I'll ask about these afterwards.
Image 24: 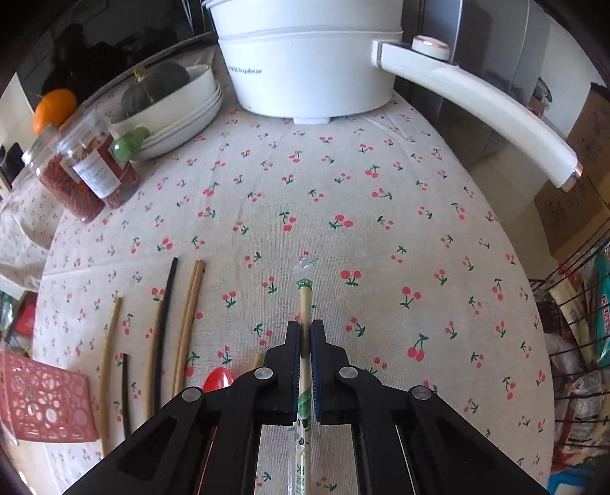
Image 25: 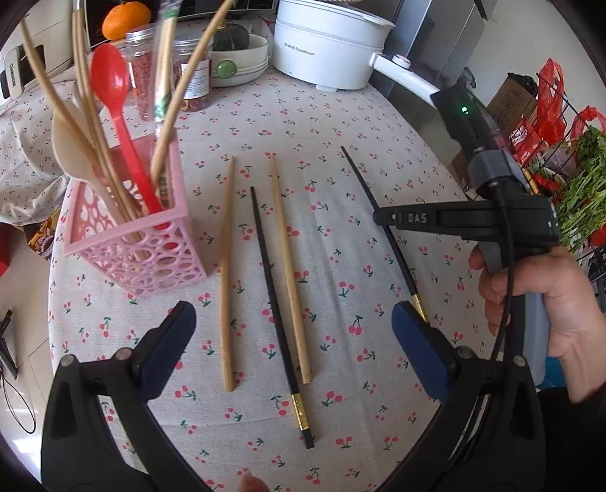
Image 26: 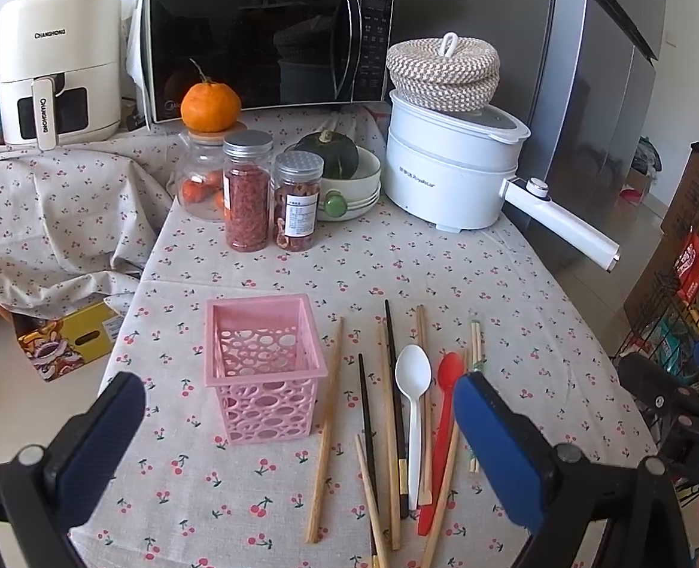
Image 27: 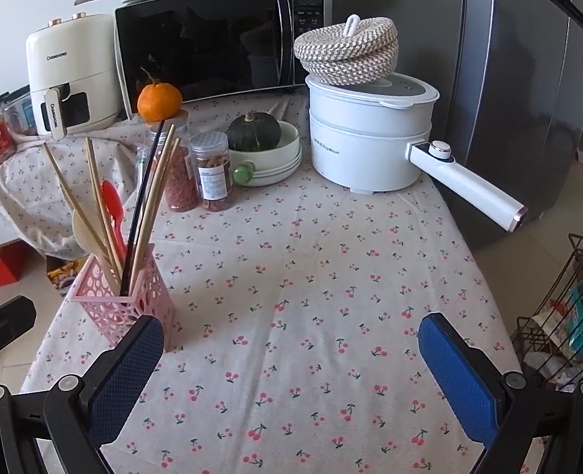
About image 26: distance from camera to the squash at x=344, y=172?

I'd estimate 0.508 m.

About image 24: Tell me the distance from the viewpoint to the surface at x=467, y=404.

0.107 m from the camera.

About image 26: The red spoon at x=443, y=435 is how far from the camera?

It's about 0.302 m away.

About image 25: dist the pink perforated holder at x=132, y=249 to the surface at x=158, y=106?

They're about 0.087 m apart.

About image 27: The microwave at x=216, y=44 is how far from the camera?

Close to 0.525 m.

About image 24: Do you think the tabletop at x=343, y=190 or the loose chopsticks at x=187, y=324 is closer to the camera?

The loose chopsticks is closer.

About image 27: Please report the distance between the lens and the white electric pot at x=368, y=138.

0.437 m from the camera.

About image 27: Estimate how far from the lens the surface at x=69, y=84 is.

Looks like 0.478 m.

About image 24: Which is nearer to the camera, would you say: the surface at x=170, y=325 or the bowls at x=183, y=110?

It looks like the surface at x=170, y=325 is nearer.

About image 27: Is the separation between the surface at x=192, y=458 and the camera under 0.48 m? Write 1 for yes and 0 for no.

1

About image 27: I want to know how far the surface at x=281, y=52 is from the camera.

Close to 0.577 m.

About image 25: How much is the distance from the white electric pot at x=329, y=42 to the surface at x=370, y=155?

Close to 0.214 m.

